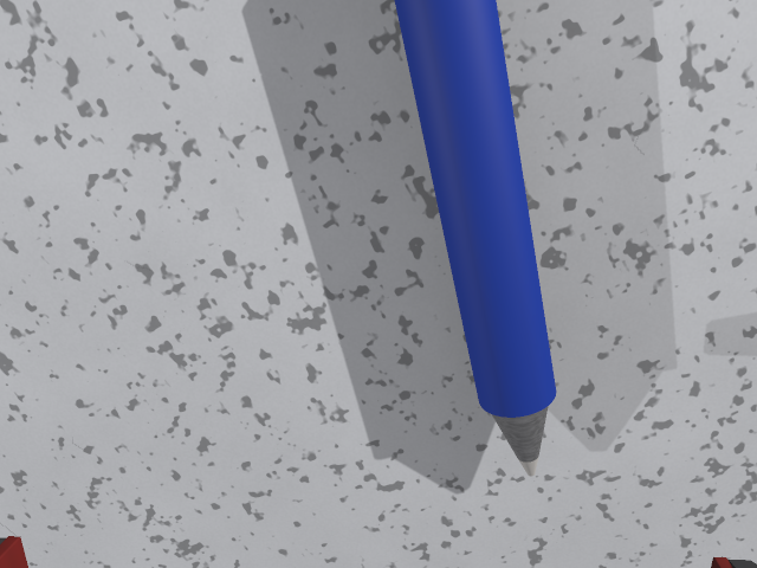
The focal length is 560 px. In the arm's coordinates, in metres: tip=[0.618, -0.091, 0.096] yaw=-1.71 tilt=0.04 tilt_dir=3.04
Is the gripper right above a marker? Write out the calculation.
Marker: at (483, 208)
Where the gripper would land: (393, 364)
Offset right in the image ≈ 0.020 m
Offset up in the image ≈ 0.045 m
Image right, in the arm's axes = (cos(yaw), sin(yaw)) = (cos(-1.71), sin(-1.71)) = (-0.139, -0.990)
Image up, in the arm's axes = (-sin(yaw), cos(yaw)) = (0.990, -0.139)
Move = offset right × image right + offset up × image up = 0.020 × (-0.139, -0.990) + 0.045 × (0.990, -0.139) = (0.042, -0.026) m
New position = tip + move = (0.618, -0.091) + (0.042, -0.026) = (0.660, -0.117) m
Distance to move = √(0.042² + (-0.026)²) = 0.049 m
Lined up (within 0.02 m)? 0.049 ≥ 0.02, so no
